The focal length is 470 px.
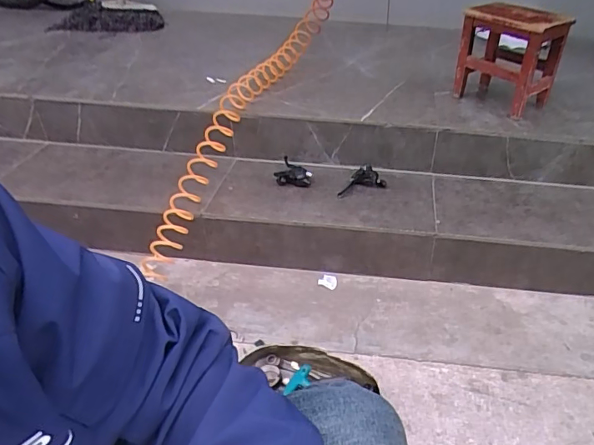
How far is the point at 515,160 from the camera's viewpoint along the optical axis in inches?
46.89

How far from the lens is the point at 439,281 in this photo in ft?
3.852

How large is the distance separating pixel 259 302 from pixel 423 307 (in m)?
0.410

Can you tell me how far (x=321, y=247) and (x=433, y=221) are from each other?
29.4cm

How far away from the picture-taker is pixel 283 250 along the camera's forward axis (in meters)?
1.243

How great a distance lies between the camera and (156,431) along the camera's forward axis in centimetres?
32.6

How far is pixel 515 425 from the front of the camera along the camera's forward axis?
2.783ft

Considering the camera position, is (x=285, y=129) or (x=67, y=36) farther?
(x=67, y=36)

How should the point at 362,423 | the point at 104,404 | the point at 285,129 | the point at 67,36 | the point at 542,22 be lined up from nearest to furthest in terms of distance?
the point at 104,404, the point at 362,423, the point at 542,22, the point at 285,129, the point at 67,36

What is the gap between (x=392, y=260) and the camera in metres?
1.175

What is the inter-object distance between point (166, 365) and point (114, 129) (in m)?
1.319

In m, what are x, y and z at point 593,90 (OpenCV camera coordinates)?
(0.835, -0.374, 1.239)

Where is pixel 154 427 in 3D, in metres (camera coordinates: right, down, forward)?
(-0.095, 0.139, 0.325)

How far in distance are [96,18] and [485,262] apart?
1.992m

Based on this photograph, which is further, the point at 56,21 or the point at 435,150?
the point at 56,21

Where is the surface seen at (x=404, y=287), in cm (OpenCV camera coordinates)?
(27.9, 17.0, 118.0)

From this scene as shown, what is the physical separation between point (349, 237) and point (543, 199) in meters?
0.519

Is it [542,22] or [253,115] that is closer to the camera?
[542,22]

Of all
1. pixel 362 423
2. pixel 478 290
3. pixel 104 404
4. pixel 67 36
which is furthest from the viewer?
pixel 67 36

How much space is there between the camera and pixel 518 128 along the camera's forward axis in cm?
114.0

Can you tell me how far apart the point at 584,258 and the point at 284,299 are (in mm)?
728

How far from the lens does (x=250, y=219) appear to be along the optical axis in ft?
4.032

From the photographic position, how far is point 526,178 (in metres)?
1.218
